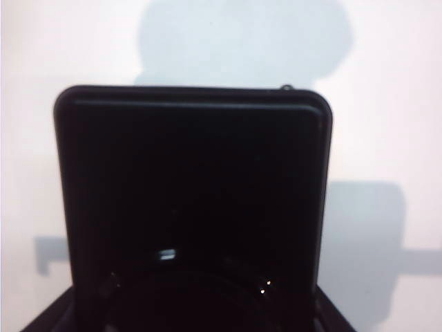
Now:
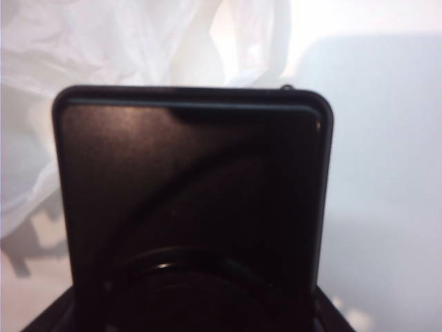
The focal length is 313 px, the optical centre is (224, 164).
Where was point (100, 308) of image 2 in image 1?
on the gripper
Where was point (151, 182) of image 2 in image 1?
moved
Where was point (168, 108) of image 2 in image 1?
moved
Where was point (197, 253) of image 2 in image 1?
moved
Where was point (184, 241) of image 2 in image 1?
moved
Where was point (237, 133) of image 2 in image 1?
moved
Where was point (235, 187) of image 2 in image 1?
moved
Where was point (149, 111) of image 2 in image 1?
moved
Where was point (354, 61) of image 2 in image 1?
out of view
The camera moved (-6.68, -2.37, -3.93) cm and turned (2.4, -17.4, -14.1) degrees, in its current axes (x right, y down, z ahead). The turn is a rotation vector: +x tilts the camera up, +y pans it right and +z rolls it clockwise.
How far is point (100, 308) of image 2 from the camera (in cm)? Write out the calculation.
Same point in image 1: it moves with the camera, so can't triangulate
Estimated depth ≈ 8.5 cm
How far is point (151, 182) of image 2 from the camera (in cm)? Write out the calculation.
Same point in image 1: it moved, so can't triangulate
Estimated depth ≈ 7.9 cm
